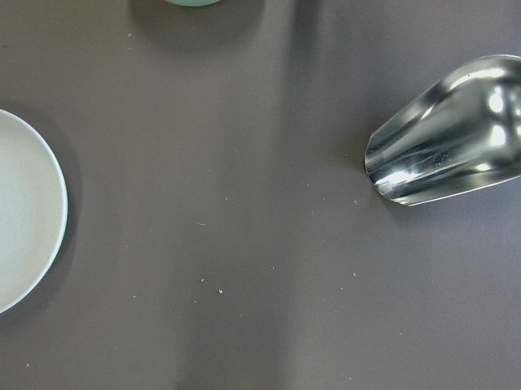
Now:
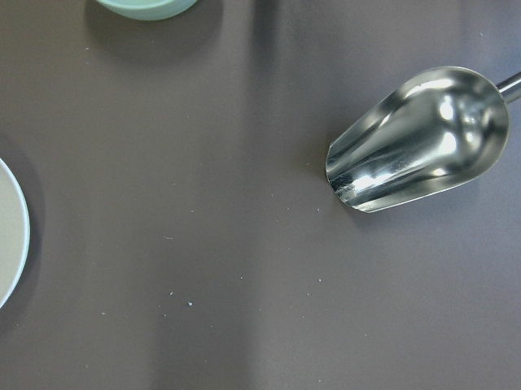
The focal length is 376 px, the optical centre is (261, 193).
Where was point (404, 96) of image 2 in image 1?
[451, 86]
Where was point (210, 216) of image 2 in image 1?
[244, 204]
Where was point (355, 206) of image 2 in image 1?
[394, 199]
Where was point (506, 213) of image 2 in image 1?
out of view
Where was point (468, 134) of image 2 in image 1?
[519, 127]
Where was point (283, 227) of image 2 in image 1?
[318, 218]
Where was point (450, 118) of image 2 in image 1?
[500, 110]
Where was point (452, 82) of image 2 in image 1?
[504, 72]
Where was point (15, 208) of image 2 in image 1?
[54, 188]
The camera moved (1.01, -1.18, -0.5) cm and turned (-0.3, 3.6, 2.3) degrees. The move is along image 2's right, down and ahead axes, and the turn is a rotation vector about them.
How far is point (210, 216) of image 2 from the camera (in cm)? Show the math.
Same point in image 1: (244, 204)
Lens distortion: small
Without the rotation = (244, 204) rotated by (0.3, -3.6, -2.3) degrees = (221, 203)
Parallax in y = 203 - 216 = -13 px
Pixels from centre = 203 - 193 = 10 px
Depth = (focal length · move down - pixels from centre · move ahead) / parallax = (376 · (-1.18) - 10 · (-0.5)) / (-13) = (-443.68 - (-5)) / (-13) = -438.68 / (-13) = 33.7 cm
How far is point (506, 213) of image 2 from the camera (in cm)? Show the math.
Same point in image 1: out of view, so can't triangulate
Depth ≈ 33.4 cm
